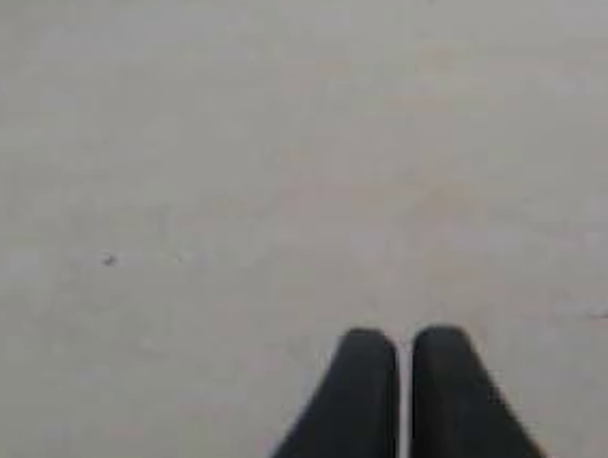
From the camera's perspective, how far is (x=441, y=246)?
0.380 m

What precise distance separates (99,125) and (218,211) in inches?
3.48

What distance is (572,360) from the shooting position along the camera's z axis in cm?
33.3

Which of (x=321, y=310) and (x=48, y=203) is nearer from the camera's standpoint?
(x=321, y=310)

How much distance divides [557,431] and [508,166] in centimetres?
12.4

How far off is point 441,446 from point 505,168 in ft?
1.062

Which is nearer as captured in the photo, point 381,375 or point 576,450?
point 381,375

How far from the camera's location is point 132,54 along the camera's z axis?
513 mm

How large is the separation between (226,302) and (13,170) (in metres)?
0.131

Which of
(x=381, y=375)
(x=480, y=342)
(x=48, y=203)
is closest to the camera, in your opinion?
(x=381, y=375)

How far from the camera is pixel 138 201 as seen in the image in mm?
429

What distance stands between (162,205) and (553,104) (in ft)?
0.538

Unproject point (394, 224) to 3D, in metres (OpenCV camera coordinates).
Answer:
(0.033, -0.001, 0.393)

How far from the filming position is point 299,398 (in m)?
0.342

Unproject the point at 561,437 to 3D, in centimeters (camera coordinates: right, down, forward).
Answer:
(7.6, 6.1, 31.4)

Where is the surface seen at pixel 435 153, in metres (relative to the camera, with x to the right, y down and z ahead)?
(0.052, -0.030, 0.420)

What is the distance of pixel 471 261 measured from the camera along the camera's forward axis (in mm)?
373

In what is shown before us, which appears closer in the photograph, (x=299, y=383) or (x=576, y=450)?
(x=576, y=450)

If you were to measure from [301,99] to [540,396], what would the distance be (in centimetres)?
18.8

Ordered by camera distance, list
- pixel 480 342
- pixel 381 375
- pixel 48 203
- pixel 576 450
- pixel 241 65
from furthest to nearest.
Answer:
pixel 241 65
pixel 48 203
pixel 480 342
pixel 576 450
pixel 381 375

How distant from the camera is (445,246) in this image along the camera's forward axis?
1.247ft

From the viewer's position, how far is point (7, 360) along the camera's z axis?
0.377 m

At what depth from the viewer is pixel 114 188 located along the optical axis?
43.7 cm
